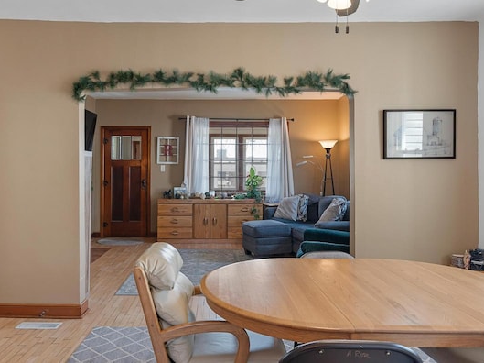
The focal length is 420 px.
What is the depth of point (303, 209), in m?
6.16
